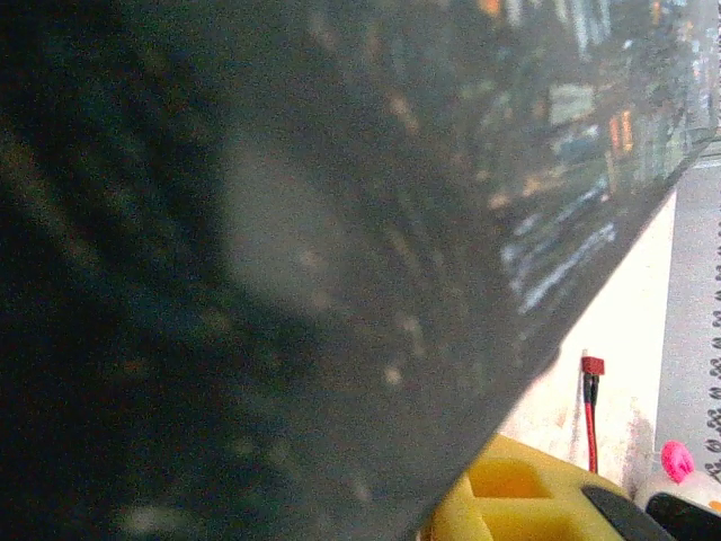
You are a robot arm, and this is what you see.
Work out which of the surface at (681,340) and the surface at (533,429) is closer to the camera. The surface at (533,429).
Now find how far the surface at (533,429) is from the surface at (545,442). 2.2 cm.
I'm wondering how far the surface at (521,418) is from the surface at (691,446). 42.5 cm.
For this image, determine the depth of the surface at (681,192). 60.7 cm.
